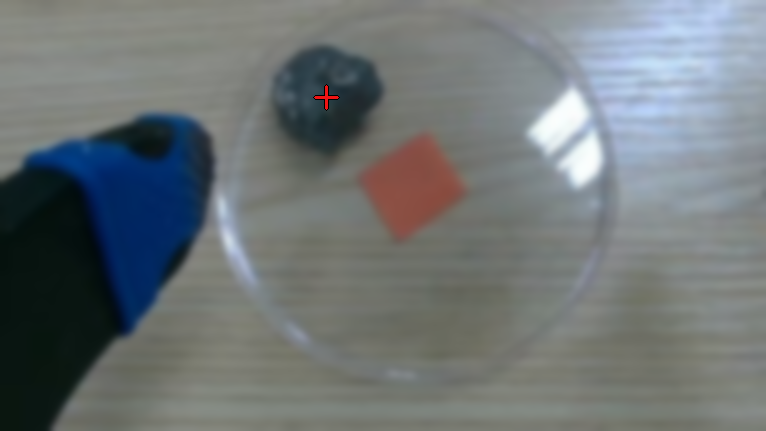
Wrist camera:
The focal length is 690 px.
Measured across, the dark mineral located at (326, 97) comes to 0.02 metres.
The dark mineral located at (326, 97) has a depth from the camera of 0.15 metres.
